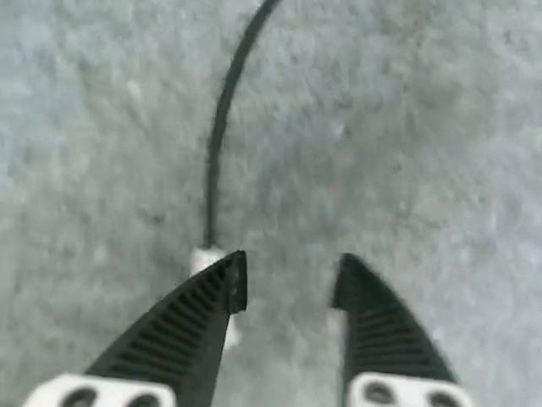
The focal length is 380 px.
> Please verify whether the lens is less than 30 centimeters from the point at (412,260). True or false?
True
> From this vantage point, how far off is the point at (267,183) in centimetres? Just the number.
15.2
> Is the point at (134,14) out past 30 centimeters from the camera? True or false?
False
> How far into the scene is the point at (91,118), counting from the camera in centimetres? Just the number.
13.4
> I want the one farther from the camera, the point at (190,81) or the point at (313,271).
point at (313,271)
> Tell me how far into the scene the point at (63,253) sits, measured from the camera. Answer in centimetres. Just the number.
14.5
